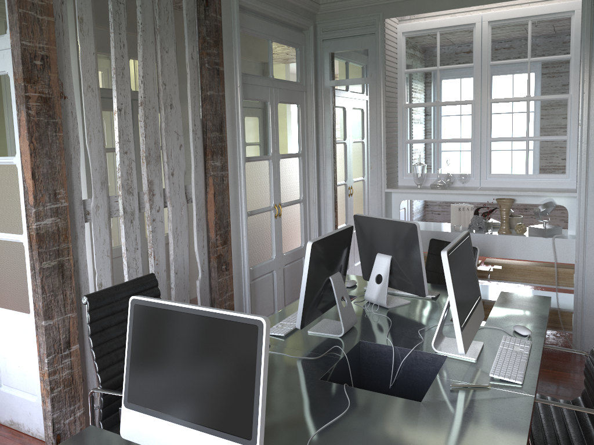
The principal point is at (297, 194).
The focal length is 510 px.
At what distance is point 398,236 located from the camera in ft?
9.05

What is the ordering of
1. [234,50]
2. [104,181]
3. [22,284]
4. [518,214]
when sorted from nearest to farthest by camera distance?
[104,181] < [22,284] < [234,50] < [518,214]

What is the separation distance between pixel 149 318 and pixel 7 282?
6.25ft

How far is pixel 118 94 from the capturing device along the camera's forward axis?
2.75m

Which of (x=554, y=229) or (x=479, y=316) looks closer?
(x=479, y=316)

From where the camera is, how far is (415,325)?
2.53 meters

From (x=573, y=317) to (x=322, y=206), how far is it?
7.30 ft

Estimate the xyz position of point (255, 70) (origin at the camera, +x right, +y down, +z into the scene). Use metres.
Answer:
(-0.32, -0.94, 3.93)

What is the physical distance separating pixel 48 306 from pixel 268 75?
244cm

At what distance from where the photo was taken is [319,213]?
4.84 meters

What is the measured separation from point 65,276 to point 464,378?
183 centimetres

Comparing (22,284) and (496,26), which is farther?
(496,26)

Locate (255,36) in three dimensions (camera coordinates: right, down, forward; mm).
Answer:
(-316, -1202, 3912)

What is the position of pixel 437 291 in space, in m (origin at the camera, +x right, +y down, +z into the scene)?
(0.84, 0.59, 3.09)

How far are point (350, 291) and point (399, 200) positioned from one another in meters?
1.75

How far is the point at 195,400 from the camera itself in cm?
140

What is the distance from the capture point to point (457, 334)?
6.59ft

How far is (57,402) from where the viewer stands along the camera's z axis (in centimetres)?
242

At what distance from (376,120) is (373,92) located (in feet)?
0.81

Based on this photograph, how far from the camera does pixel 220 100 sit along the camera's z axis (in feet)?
11.3

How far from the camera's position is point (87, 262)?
4.37 m

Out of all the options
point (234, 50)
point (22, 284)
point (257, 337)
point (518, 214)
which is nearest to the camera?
point (257, 337)

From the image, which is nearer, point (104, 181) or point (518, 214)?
point (104, 181)
